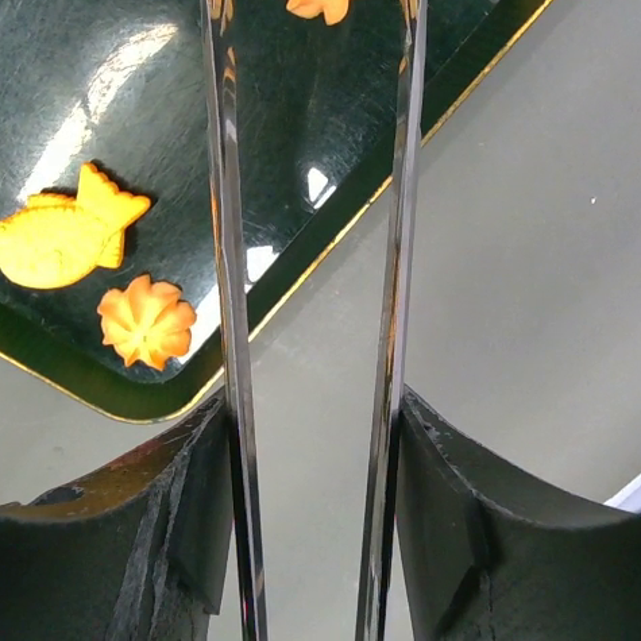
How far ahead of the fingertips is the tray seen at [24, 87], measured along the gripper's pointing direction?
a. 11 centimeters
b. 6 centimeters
a

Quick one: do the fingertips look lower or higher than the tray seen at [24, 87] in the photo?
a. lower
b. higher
a

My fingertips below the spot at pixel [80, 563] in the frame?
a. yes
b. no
b

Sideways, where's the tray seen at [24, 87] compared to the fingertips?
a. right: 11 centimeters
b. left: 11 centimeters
b

